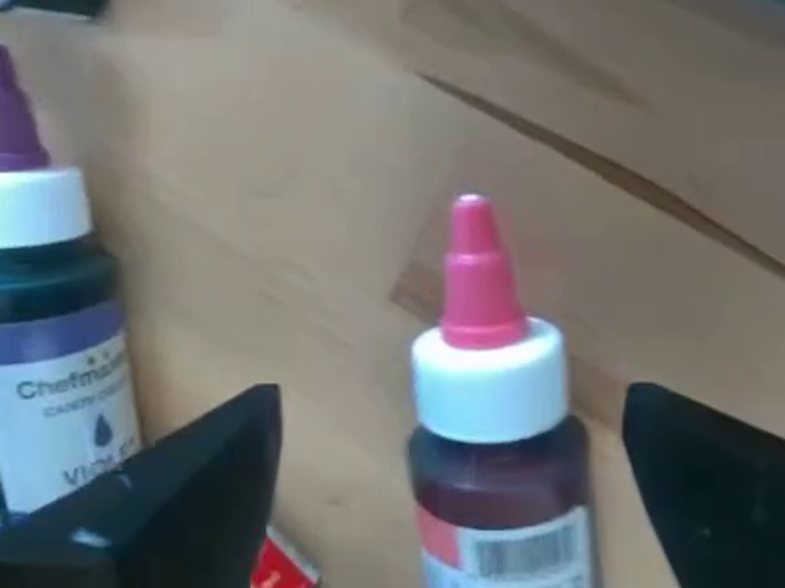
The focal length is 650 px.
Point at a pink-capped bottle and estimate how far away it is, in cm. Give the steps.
Position in the image: (493, 449)
Opposite edges: (408, 443), (582, 427)
Span in pixels = sqrt((582 - 408)^2 + (443 - 427)^2) = 175 px
Real span ≈ 3.4 cm
Distance = focal length * real span / span in pixels = 650 * 3.4 / 175 = 12.6 cm
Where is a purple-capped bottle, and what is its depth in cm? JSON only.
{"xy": [34, 332], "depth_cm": 13.5}
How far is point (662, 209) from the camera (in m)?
0.119
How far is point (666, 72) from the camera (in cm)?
11.2
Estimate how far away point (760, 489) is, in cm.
7.4
